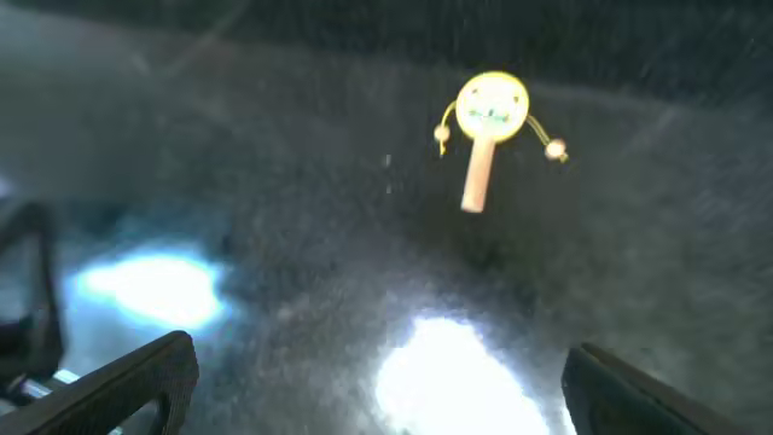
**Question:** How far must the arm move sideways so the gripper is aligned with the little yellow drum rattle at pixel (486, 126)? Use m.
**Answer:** Right: 0.073 meters

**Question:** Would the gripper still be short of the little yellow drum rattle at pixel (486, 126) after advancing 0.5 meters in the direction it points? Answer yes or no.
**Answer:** No

